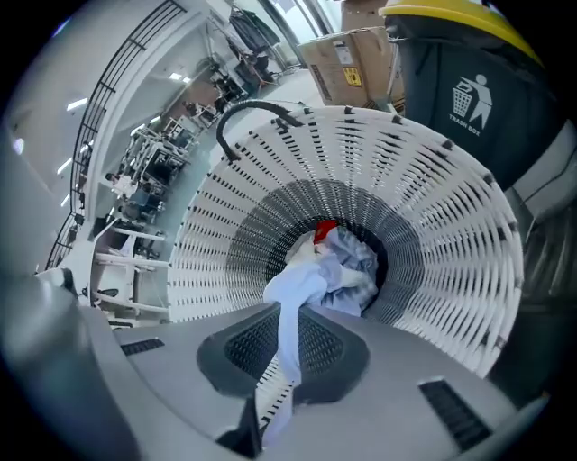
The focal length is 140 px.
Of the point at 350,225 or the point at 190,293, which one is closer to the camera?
the point at 190,293

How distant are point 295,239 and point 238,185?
25.9 cm

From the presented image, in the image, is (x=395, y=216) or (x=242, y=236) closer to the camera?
(x=395, y=216)

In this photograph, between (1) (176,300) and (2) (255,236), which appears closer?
(1) (176,300)

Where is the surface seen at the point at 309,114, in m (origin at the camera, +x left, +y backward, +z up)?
(-0.022, -0.118, 0.130)

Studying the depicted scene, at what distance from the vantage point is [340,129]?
0.388 feet

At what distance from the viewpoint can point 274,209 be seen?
0.349 m

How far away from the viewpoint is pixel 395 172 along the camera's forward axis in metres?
0.120

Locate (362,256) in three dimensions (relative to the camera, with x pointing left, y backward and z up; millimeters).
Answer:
(-172, -294, -50)

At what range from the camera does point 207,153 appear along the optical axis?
167.6 centimetres

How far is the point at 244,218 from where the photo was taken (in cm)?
32.5

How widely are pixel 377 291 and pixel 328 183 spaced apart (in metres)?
0.258

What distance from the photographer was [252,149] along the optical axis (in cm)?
19.2

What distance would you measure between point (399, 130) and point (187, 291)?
38.7 centimetres

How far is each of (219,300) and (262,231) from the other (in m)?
0.209

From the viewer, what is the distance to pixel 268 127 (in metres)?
0.152

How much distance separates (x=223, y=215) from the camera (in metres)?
0.285
